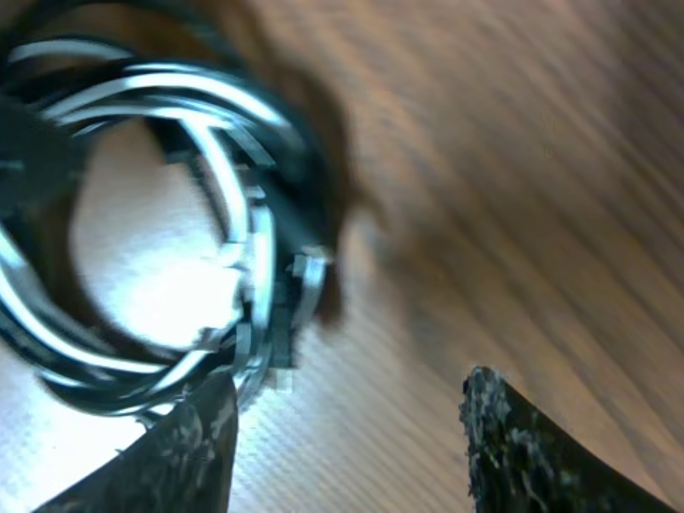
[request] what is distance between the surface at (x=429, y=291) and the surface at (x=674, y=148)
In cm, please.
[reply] 8.6
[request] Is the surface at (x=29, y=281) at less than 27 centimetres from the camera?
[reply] Yep.
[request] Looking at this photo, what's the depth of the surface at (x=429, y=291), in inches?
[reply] 5.9
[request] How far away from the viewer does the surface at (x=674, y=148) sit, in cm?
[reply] 13.9
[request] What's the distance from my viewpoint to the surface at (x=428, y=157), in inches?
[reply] 5.7
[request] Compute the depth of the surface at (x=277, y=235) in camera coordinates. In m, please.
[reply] 0.138
